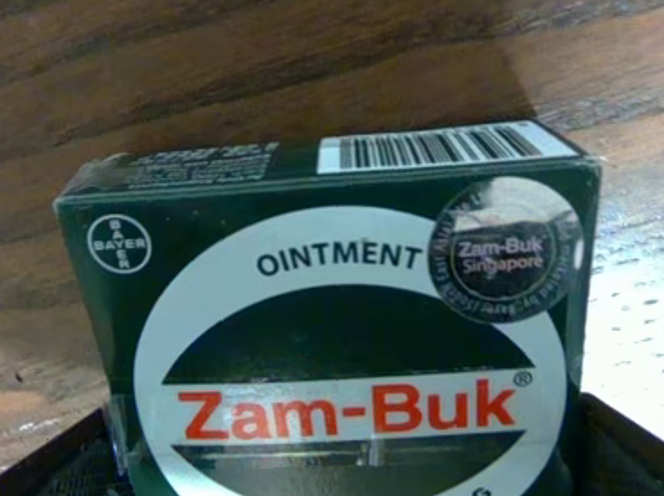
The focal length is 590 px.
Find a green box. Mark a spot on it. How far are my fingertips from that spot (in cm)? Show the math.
Where the fingertips would meet: at (334, 425), depth ≈ 9.5 cm
Green box: at (333, 283), depth ≈ 7.1 cm
Ahead = object depth - fingertip depth = 7.1 - 9.5 = -2.4 cm
Right of the fingertips ≈ 0.0 cm
Down from the fingertips ≈ -2.6 cm
Distance = √(ahead² + right² + down²) = √((-2.4)² + 0.0² + (-2.6)²) = 3.5 cm
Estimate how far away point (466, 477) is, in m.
0.080
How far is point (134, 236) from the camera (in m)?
0.071
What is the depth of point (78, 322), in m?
0.103
